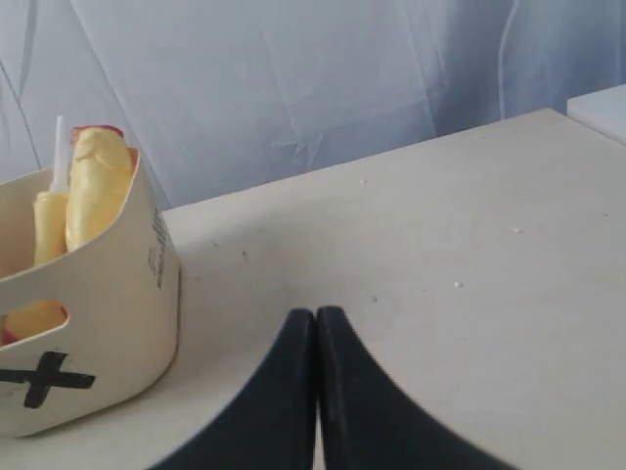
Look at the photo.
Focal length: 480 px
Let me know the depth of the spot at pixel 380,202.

22.4 inches

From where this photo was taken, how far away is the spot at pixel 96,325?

13.6 inches

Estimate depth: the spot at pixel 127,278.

14.2 inches

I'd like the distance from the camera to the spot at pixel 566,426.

11.2 inches

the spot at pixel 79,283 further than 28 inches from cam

No

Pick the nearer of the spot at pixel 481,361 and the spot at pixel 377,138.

The spot at pixel 481,361

